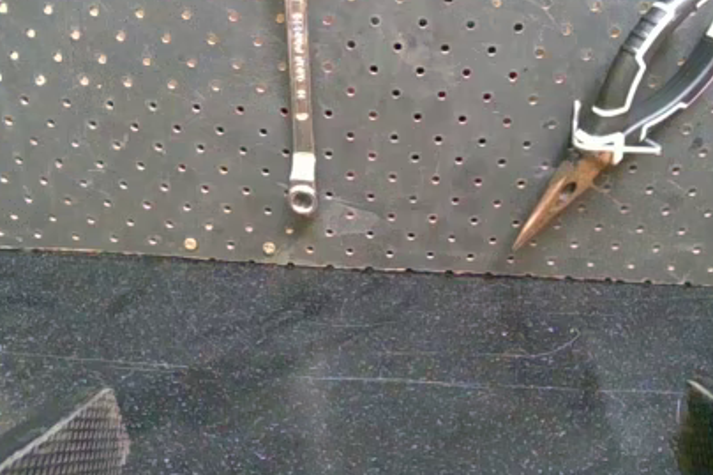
What move in the plane at right angles to the fingers makes the tool tip face the pegboard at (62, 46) head-on?
Answer: Left: 0.196 m / up: 0.013 m.
Project the fingertip-to-pegboard vector onto the approach axis: how long is it?
Answer: 0.261 m.
